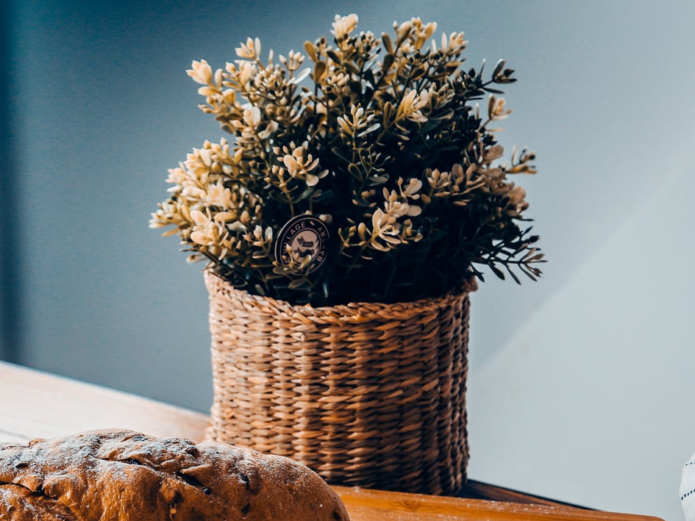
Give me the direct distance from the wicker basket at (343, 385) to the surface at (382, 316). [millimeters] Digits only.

42

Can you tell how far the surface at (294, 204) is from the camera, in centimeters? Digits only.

91.2

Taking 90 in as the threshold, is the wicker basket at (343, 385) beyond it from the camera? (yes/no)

no

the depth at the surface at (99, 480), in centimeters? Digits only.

83.3

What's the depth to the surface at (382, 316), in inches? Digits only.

36.0

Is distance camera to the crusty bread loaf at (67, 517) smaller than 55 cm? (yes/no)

no

